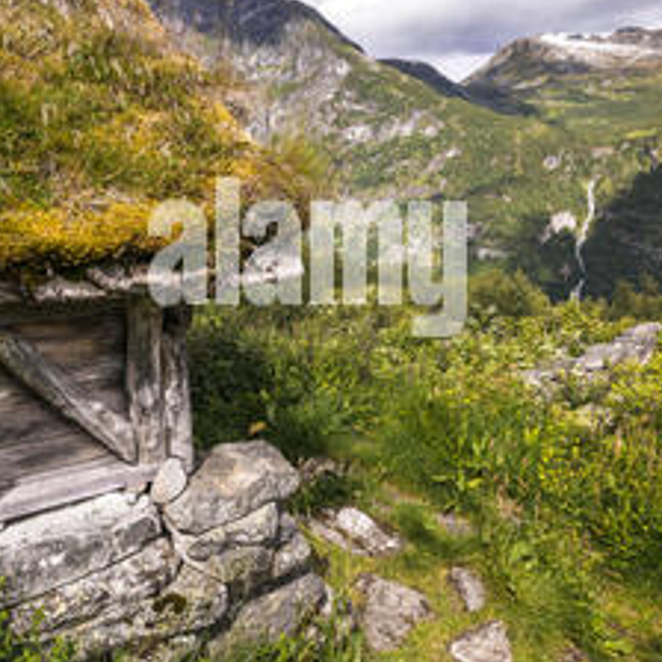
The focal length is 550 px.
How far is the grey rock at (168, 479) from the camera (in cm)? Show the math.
Opposite edges: (181, 460), (158, 504)
Actual size ≈ 32.9 cm
Size in the image = √((181 - 158)² + (504 - 460)²) = 50 px
Depth = focal length · actual size / size in the image = 550 · 32.9 / 50 = 361.9 cm
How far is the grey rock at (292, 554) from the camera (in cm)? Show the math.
Opposite edges: (294, 531), (294, 574)
Actual size ≈ 30.4 cm
Size in the image = 574 - 531 = 43 px
Depth = focal length · actual size / size in the image = 550 · 30.4 / 43 = 388.8 cm
